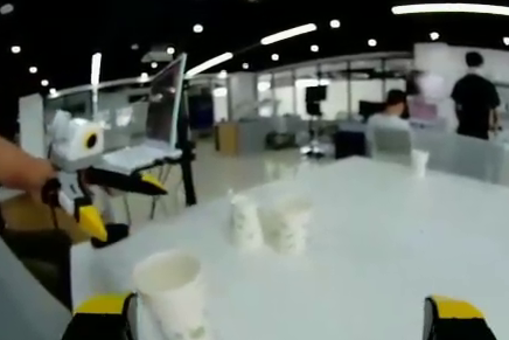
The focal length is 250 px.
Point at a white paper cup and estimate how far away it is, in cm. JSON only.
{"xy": [293, 214], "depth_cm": 38.4}
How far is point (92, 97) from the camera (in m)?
4.535
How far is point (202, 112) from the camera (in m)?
5.581
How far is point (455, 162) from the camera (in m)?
0.841
